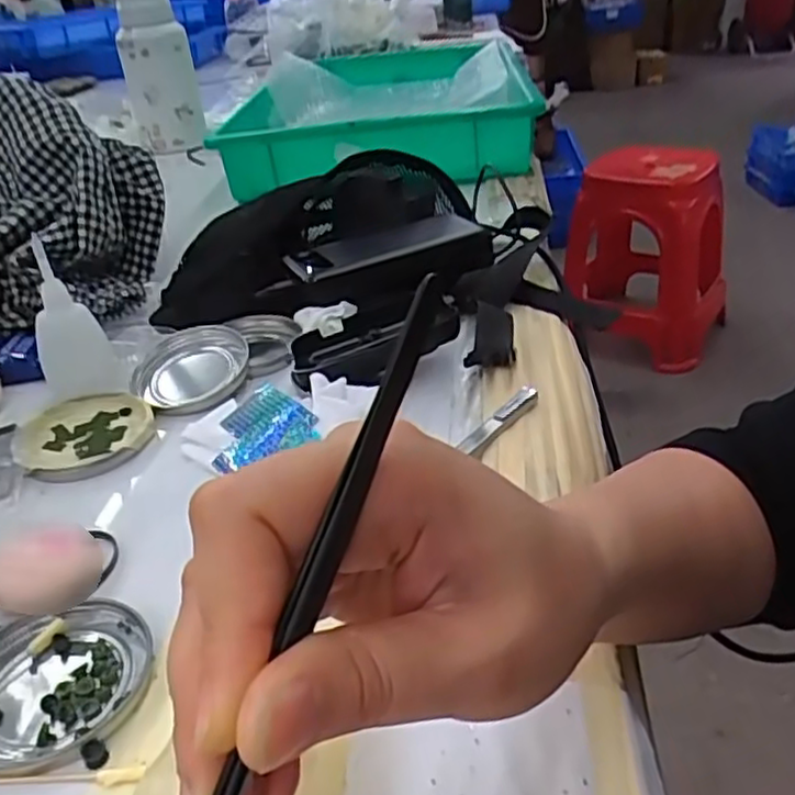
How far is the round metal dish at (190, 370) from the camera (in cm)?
51.0
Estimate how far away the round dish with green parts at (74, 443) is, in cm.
46.6
